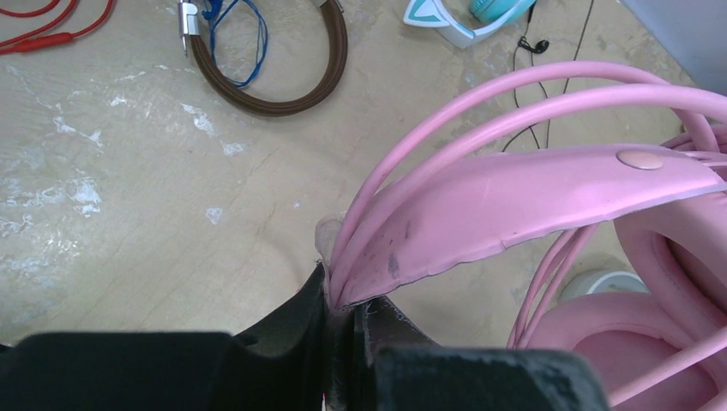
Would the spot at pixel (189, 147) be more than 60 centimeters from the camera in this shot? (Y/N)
N.
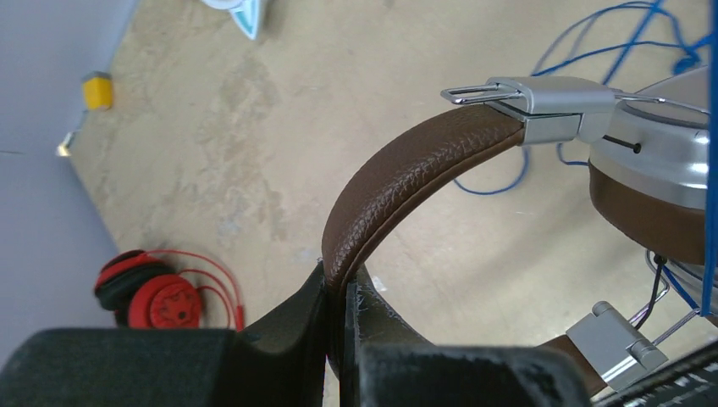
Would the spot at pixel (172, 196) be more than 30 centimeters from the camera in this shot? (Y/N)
Y.
